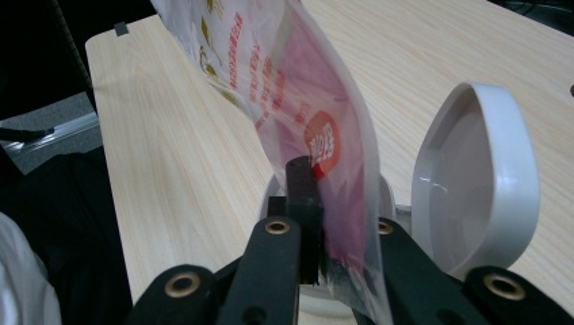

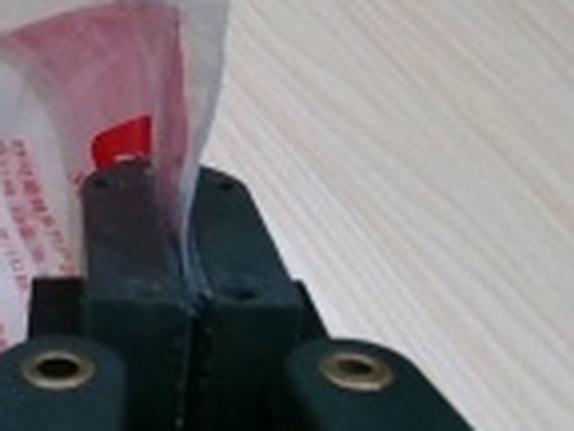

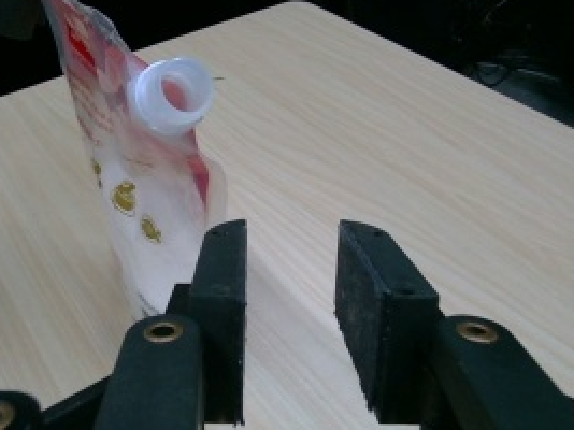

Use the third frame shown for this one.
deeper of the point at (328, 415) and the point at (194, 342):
The point at (328, 415).
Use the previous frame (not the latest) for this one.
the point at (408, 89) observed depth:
46.5 centimetres.
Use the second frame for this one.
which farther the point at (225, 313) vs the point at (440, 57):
The point at (440, 57).
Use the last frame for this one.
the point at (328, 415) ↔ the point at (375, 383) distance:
19.9 centimetres.
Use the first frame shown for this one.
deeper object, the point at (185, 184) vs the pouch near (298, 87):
The point at (185, 184).
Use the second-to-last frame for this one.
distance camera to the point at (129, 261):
8.5 centimetres.
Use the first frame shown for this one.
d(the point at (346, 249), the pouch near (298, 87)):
5.1 centimetres.
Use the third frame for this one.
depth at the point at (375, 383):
7.9 centimetres.
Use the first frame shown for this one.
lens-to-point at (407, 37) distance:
42.4 centimetres.
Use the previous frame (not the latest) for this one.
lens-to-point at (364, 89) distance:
45.7 centimetres.
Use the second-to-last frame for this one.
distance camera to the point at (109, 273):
8.2 centimetres.
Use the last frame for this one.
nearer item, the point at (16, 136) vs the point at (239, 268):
The point at (239, 268).
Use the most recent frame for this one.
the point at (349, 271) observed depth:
9.5 centimetres.
